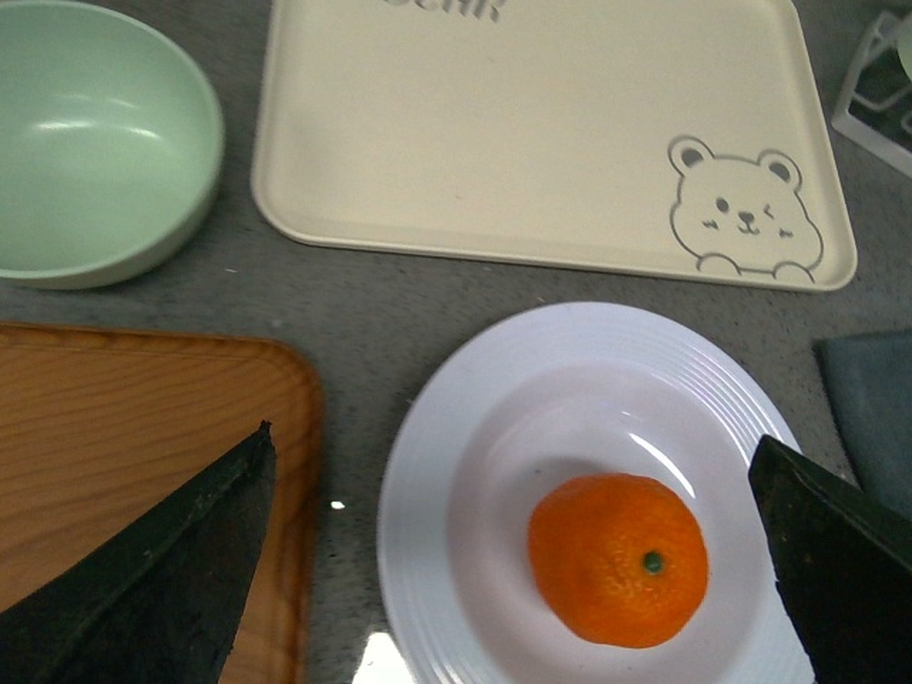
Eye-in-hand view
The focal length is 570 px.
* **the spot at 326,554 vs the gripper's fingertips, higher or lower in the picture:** lower
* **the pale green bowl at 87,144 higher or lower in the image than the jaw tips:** higher
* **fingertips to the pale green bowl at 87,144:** 0.298 m
